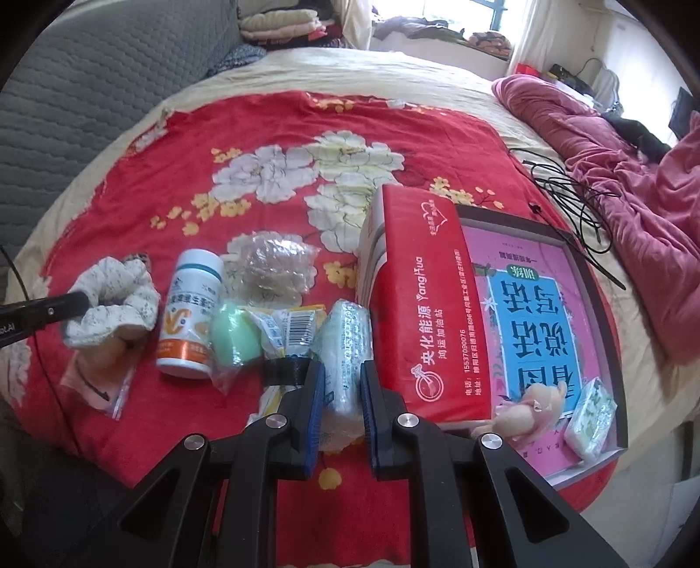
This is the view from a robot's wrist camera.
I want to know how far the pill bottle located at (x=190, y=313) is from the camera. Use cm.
18.8 centimetres
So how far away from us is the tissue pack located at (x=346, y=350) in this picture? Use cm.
12.8 centimetres
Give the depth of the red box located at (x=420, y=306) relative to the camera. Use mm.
150 millimetres
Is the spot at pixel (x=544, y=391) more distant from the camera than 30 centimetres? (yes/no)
no
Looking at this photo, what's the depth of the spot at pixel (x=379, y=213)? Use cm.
18.9 centimetres
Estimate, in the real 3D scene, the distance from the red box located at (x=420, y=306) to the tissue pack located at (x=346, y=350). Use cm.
5.2 centimetres
